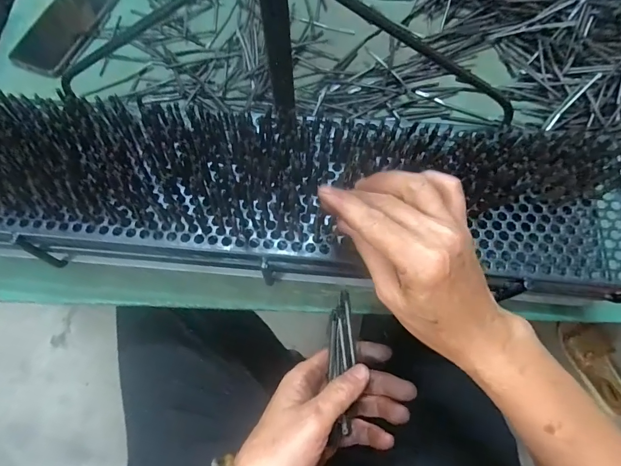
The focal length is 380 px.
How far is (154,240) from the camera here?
0.320 m

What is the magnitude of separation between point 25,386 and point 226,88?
0.932m

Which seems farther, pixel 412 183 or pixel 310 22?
pixel 310 22

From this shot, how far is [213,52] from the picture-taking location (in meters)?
0.500

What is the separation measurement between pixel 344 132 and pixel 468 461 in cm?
36.2

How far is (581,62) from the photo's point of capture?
465 mm

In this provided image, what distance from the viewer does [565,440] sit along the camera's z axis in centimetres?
22.4

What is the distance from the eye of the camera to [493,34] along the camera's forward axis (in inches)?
19.78

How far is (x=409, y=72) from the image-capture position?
1.585ft

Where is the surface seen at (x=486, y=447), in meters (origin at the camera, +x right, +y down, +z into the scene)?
(0.173, 0.212, 0.384)

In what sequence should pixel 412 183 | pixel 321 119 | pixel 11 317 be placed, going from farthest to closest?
pixel 11 317, pixel 321 119, pixel 412 183

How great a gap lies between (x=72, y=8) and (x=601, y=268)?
2.322ft

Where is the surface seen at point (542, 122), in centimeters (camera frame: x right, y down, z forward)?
(27.0, -12.9, 45.6)

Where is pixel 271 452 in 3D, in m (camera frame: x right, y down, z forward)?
(-0.025, 0.142, 0.248)

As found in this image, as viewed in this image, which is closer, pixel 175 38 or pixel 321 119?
pixel 321 119

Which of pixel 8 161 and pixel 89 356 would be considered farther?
pixel 89 356

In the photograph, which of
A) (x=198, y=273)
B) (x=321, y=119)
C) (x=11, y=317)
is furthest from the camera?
(x=11, y=317)

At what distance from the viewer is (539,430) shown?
8.97 inches

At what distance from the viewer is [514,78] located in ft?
1.597

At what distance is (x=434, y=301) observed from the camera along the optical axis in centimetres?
22.2

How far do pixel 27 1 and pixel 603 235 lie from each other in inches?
29.49

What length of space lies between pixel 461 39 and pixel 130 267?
487 millimetres

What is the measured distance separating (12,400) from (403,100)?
110.8cm
